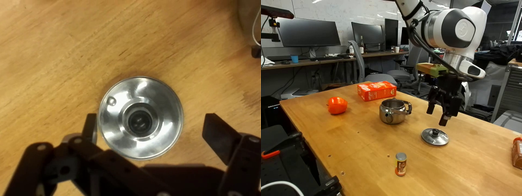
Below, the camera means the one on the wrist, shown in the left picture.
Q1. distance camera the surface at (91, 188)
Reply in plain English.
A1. The estimated depth of the surface at (91, 188) from the camera is 9.7 cm.

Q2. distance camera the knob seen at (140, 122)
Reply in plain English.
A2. The estimated depth of the knob seen at (140, 122) from the camera is 21.3 cm.

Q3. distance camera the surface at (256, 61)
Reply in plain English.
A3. The estimated depth of the surface at (256, 61) from the camera is 23.0 cm.

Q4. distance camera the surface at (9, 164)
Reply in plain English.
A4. The estimated depth of the surface at (9, 164) from the camera is 23.8 cm.

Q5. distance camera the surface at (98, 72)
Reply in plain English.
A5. The estimated depth of the surface at (98, 72) from the camera is 22.9 cm.

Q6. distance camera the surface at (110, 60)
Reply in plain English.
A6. The estimated depth of the surface at (110, 60) from the camera is 22.8 cm.

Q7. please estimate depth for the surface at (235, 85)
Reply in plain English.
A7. The depth of the surface at (235, 85) is 23.2 cm.

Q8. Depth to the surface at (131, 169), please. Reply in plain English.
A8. The depth of the surface at (131, 169) is 8.5 cm.

